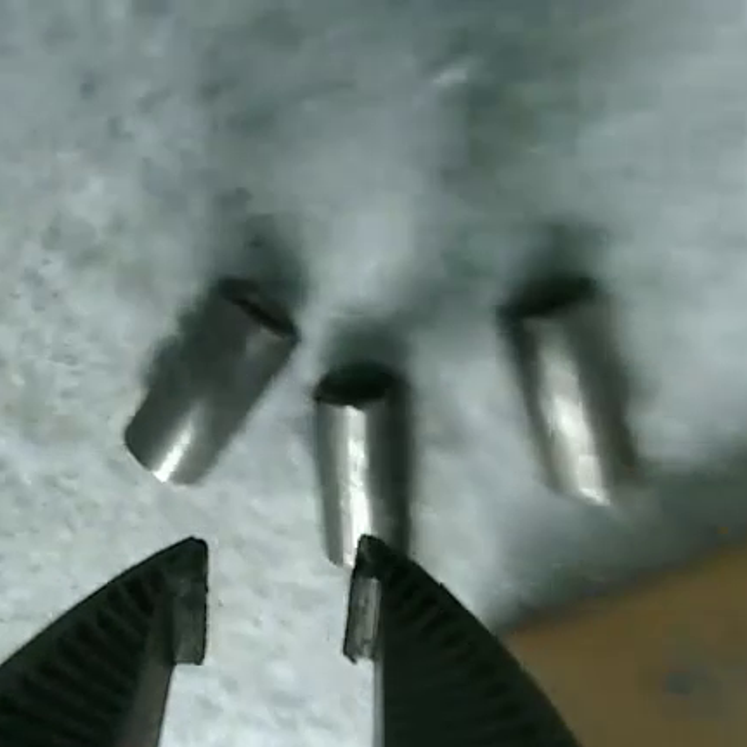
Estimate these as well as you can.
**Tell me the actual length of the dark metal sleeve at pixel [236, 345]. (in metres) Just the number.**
0.038

